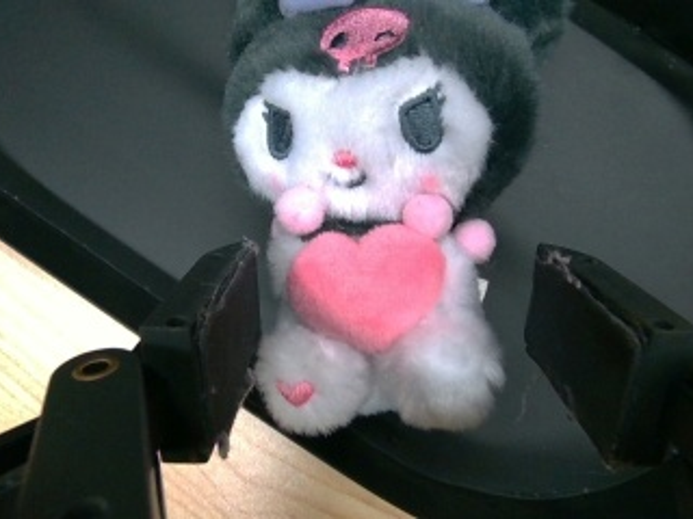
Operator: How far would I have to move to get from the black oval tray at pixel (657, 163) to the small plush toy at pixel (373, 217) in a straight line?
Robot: approx. 10.2 cm
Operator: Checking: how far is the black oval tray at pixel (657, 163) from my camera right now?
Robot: approx. 14.1 cm
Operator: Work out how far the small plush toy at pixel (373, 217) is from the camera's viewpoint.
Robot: approx. 9.8 cm
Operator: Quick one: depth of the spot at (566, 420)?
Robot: approx. 13.8 cm
